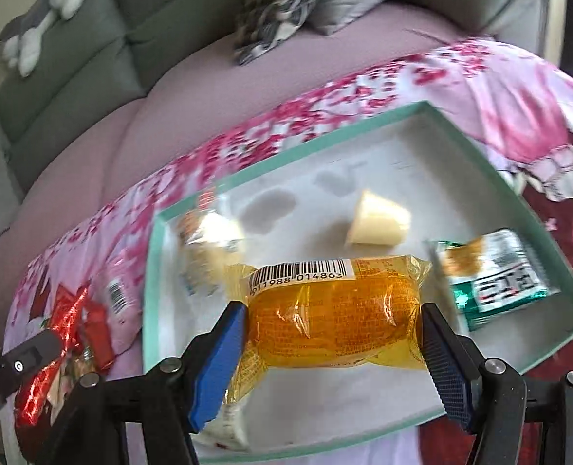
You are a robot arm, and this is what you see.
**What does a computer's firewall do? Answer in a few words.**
Blocks unwanted network traffic

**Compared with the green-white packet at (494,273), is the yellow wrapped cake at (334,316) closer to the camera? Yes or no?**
yes

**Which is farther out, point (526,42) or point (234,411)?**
point (526,42)

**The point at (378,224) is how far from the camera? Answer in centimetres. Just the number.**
18.8

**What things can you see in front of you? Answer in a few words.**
Wrapped snacks, a tray, patterned cloth, a sofa

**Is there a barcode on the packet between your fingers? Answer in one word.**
Yes

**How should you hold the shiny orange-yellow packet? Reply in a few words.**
Gently, without crushing it

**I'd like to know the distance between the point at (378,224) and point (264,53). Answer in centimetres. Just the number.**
42.7

